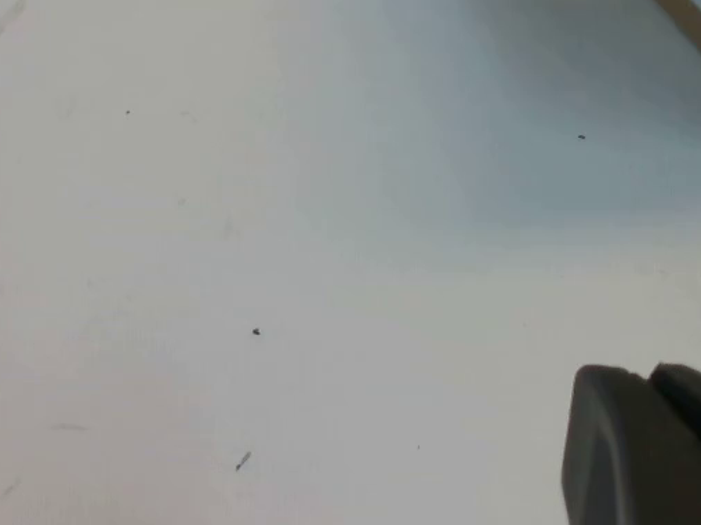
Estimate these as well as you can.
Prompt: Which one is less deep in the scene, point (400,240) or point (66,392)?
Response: Point (66,392)

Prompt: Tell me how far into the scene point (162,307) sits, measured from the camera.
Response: Around 11.5 in

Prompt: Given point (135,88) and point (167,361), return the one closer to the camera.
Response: Point (167,361)

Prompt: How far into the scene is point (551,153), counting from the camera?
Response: Around 13.8 in

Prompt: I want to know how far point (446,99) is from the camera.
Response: Around 15.0 in

